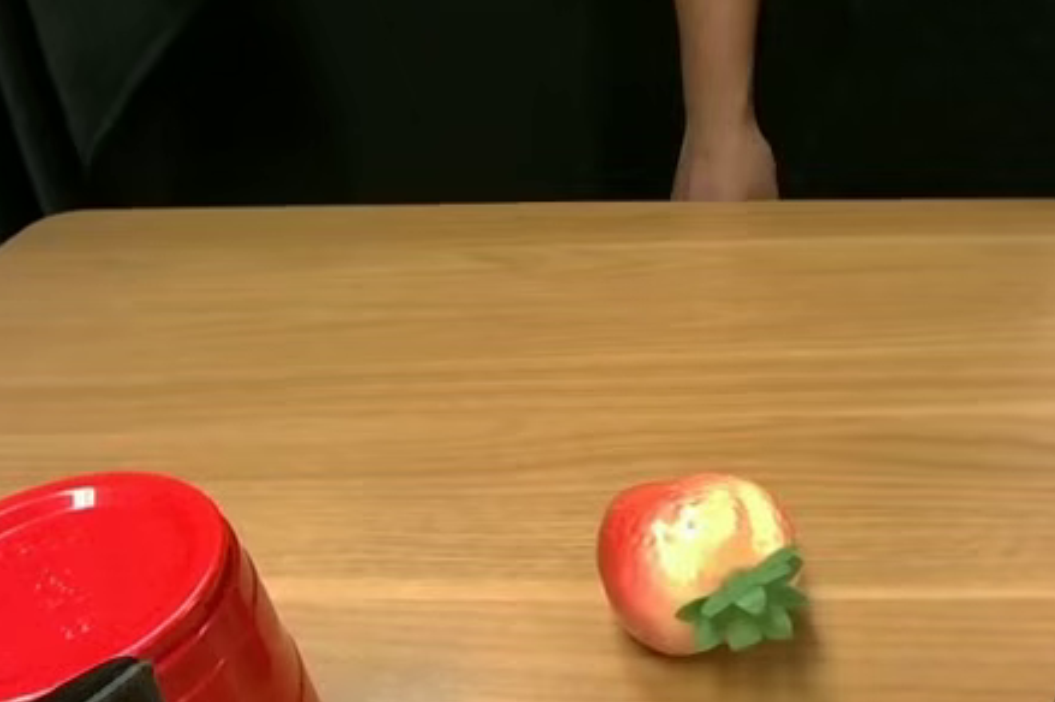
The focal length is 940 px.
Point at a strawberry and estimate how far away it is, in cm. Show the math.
Location: (698, 556)
Edges: (602, 576), (798, 553)
Span in pixels = sqrt((798 - 602)^2 + (576 - 553)^2) = 197 px
Real span ≈ 5.8 cm
Depth = focal length * real span / span in pixels = 940 * 5.8 / 197 = 27.7 cm
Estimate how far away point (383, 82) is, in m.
0.636
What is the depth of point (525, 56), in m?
0.625
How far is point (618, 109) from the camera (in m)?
0.638
